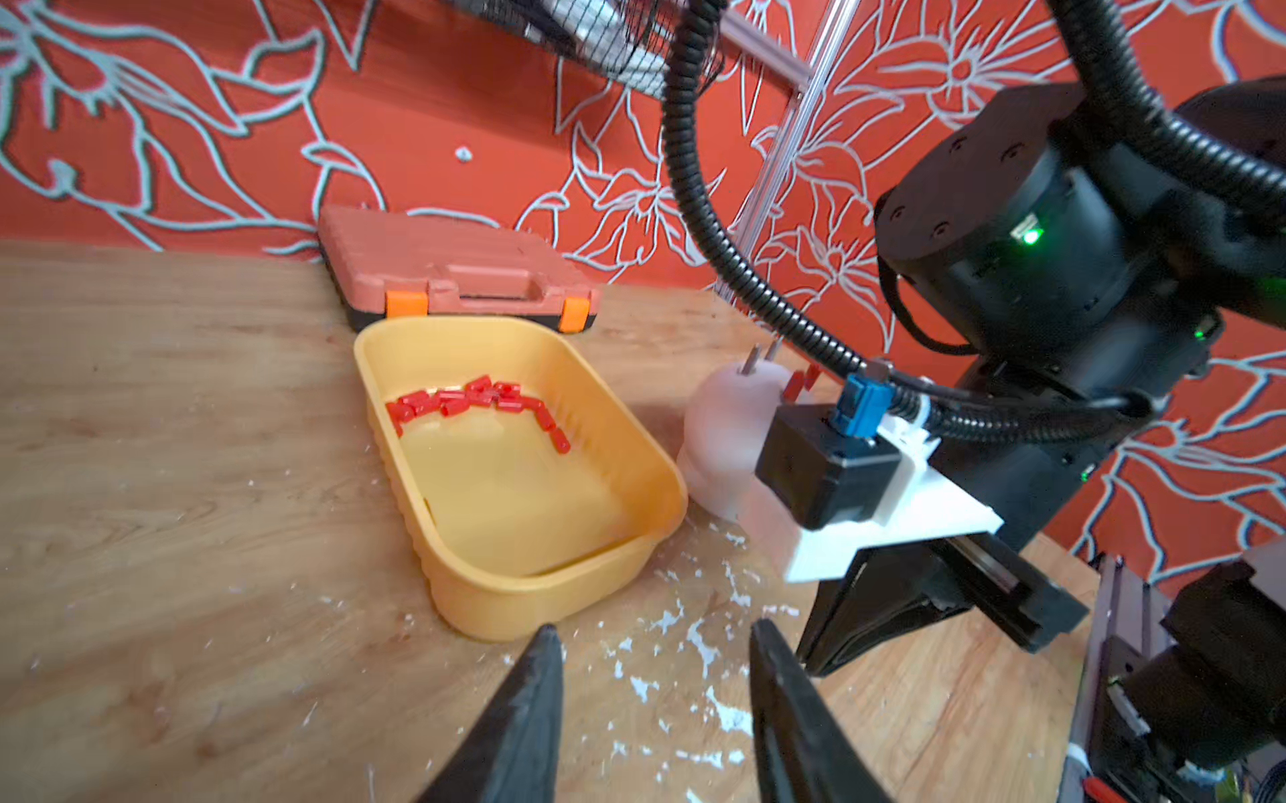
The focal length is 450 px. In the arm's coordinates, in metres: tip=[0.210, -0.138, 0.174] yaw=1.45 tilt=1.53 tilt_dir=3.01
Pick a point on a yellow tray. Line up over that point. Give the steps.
Yellow tray: at (557, 590)
Spot straight below the gripper: below the picture
Error right in the picture ≈ -0.011 m
Error up in the picture ≈ 0.093 m
Picture right, in the arm's axes = (cos(yaw), sin(yaw)) = (cos(1.45), sin(1.45)) = (0.121, 0.993)
Picture up, in the arm's axes = (-sin(yaw), cos(yaw)) = (-0.993, 0.121)
Move = error right × picture right + error up × picture up = -0.011 × (0.121, 0.993) + 0.093 × (-0.993, 0.121) = (-0.094, 0.000) m
Goal = tip + move = (0.210, -0.138) + (-0.094, 0.000) = (0.116, -0.138) m
Distance to move = √((-0.094)² + 0.000²) = 0.094 m
Lined up already (within 0.02 m)? 0.094 ≥ 0.02, so no
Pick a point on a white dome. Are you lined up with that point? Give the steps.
White dome: at (721, 431)
Spot straight below the gripper: below the picture
Error right in the picture ≈ 0.090 m
Error up in the picture ≈ 0.241 m
Picture right, in the arm's axes = (cos(yaw), sin(yaw)) = (cos(1.45), sin(1.45)) = (0.121, 0.993)
Picture up, in the arm's axes = (-sin(yaw), cos(yaw)) = (-0.993, 0.121)
Move = error right × picture right + error up × picture up = 0.090 × (0.121, 0.993) + 0.241 × (-0.993, 0.121) = (-0.228, 0.119) m
Goal = tip + move = (0.210, -0.138) + (-0.228, 0.119) = (-0.018, -0.019) m
Distance to move = √((-0.228)² + 0.119²) = 0.257 m
Lined up (within 0.02 m)? 0.257 ≥ 0.02, so no
